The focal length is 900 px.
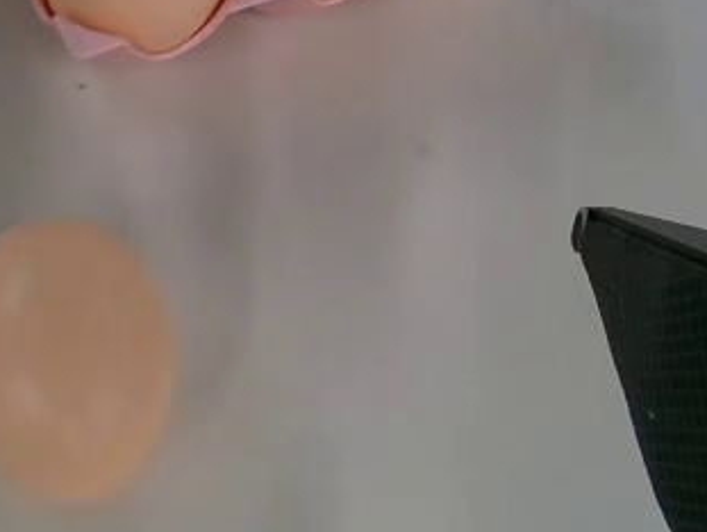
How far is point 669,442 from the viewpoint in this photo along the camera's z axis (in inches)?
3.54

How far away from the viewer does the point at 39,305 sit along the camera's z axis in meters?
0.149

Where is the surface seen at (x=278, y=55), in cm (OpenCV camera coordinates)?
(-2.0, -5.5, 22.9)

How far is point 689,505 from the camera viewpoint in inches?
3.40

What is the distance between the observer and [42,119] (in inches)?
7.95

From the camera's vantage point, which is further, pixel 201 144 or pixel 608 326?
pixel 201 144

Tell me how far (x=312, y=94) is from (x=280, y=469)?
0.318 ft

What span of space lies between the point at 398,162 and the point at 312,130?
0.023 metres

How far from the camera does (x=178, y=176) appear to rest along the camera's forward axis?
0.204 metres

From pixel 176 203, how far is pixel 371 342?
5.3 cm

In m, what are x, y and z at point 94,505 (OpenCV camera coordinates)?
(-0.046, 0.042, 0.158)

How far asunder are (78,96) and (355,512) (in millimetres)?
114

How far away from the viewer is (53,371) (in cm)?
14.5

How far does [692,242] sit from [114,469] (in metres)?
0.103

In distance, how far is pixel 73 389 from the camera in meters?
0.147

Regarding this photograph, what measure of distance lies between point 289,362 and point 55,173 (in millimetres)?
68

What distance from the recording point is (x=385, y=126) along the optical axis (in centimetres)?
22.7

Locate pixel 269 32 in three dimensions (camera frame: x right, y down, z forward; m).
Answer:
(-0.022, -0.061, 0.231)

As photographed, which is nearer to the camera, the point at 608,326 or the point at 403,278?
the point at 608,326

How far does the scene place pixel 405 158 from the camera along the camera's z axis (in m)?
0.223
